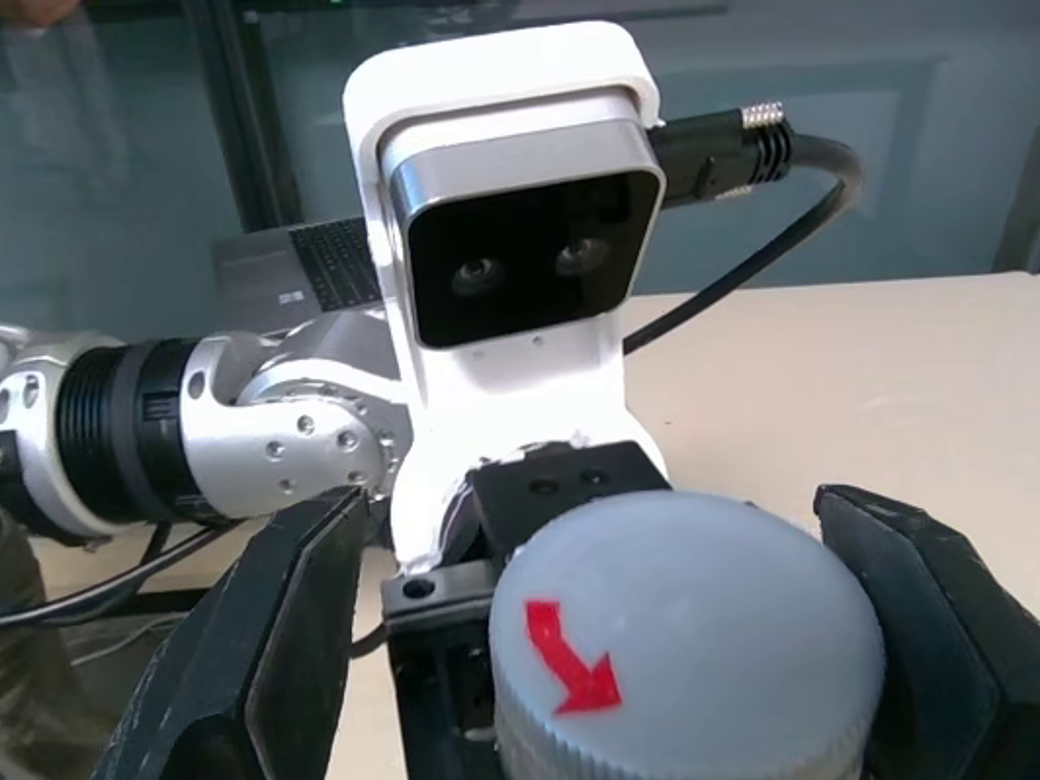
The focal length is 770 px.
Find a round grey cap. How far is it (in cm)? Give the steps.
Position in the image: (685, 644)
Edge pixels: (493, 661), (882, 657)
Apparent size = sqrt((882 - 493)^2 + (661 - 657)^2) = 389 px
Actual size: about 4.7 cm
Distance from the camera = focal length * actual size / apparent size = 770 * 4.7 / 389 = 9.3 cm
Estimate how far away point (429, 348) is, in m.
0.16
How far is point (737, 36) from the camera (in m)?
1.09
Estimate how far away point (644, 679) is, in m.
0.09
